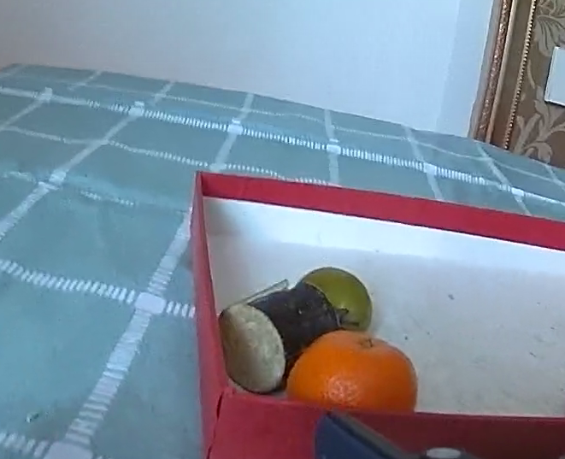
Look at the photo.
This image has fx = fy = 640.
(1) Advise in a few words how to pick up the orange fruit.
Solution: Grip gently to avoid bruising it.
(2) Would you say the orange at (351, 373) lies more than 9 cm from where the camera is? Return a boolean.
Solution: True
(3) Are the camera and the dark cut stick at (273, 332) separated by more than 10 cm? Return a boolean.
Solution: True
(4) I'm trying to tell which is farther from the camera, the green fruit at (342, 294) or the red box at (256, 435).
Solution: The green fruit
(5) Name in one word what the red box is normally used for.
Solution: Storage
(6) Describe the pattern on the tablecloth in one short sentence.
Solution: It has a grid of pale lines forming large checks.
